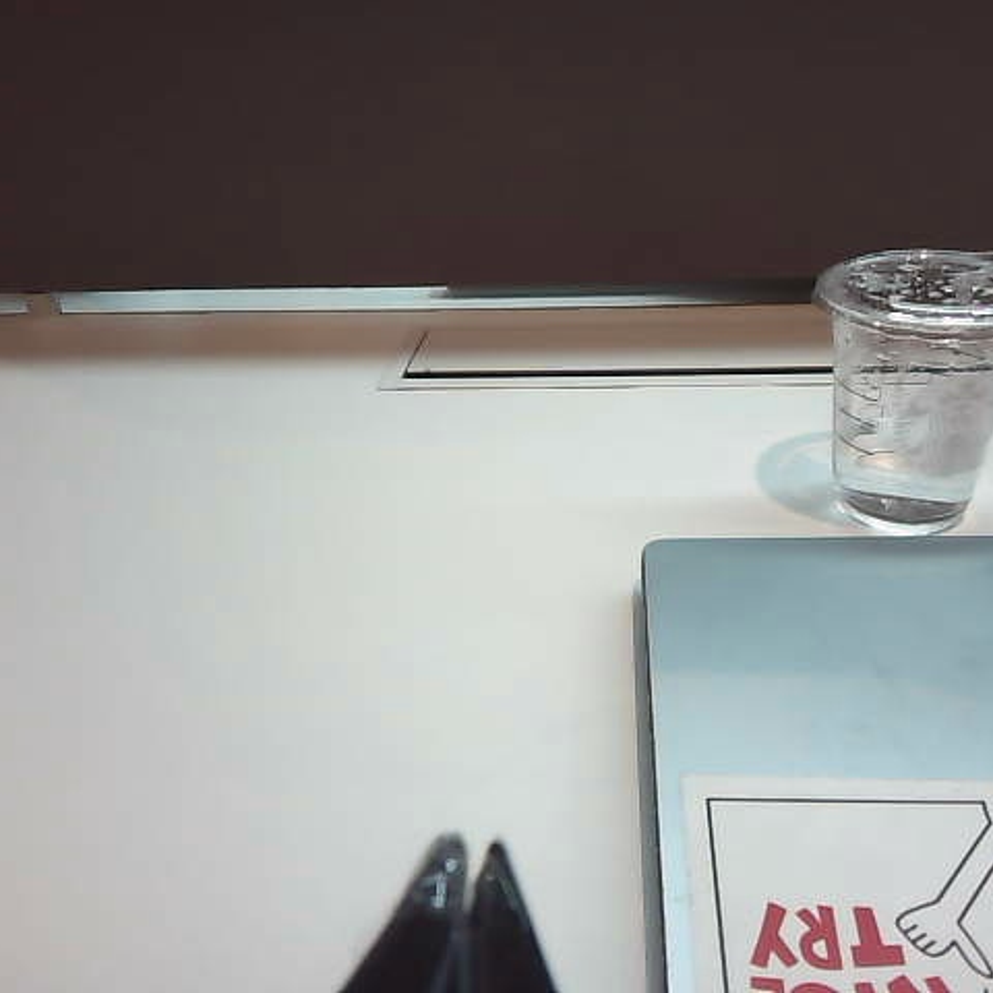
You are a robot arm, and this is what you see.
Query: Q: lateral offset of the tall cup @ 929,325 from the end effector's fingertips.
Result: right: 0.148 m
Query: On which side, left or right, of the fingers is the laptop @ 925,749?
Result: right
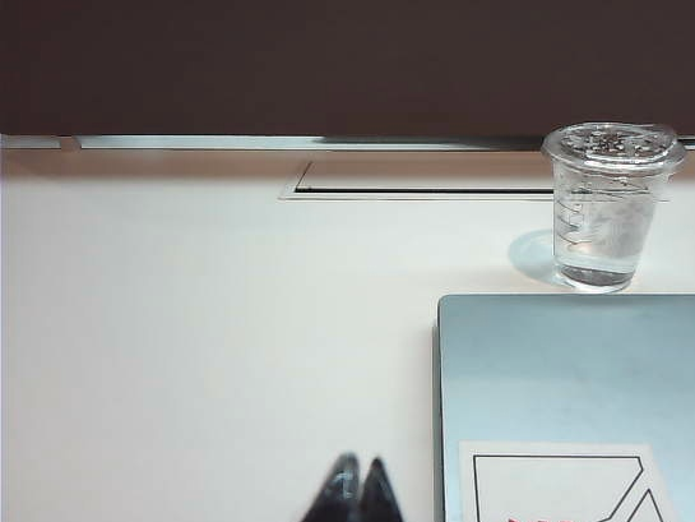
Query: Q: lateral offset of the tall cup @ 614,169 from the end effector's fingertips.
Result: right: 0.133 m
